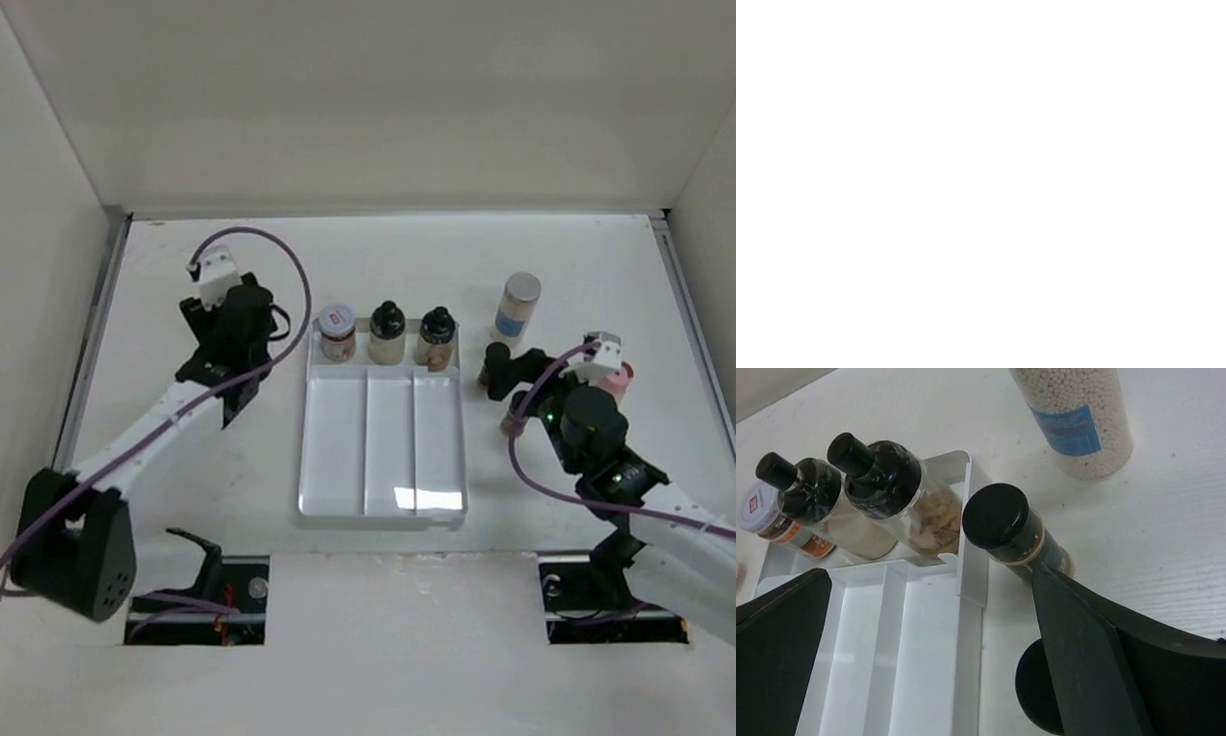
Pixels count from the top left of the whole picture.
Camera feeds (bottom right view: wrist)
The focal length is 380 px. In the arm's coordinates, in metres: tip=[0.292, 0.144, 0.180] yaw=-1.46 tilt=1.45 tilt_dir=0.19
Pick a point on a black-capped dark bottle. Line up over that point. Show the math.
Black-capped dark bottle: at (1004, 522)
Where the gripper would land: (1058, 653)
Error right in the image ≈ 0.011 m, ignoring height (the point only appears left of the landing spot because of the viewpoint)
Error up in the image ≈ 0.049 m
Image right, in the arm's axes = (cos(yaw), sin(yaw)) = (cos(-1.46), sin(-1.46)) = (0.111, -0.994)
Image up, in the arm's axes = (-sin(yaw), cos(yaw)) = (0.994, 0.111)
Move = error right * image right + error up * image up = 0.011 * (0.111, -0.994) + 0.049 * (0.994, 0.111) = (0.050, -0.005) m
Target = tip + move = (0.292, 0.144) + (0.050, -0.005) = (0.342, 0.139) m
Length of the move = sqrt(0.050^2 + (-0.005)^2) = 0.050 m
Lined up before moving (within 0.02 m)? 0.050 >= 0.02, so no
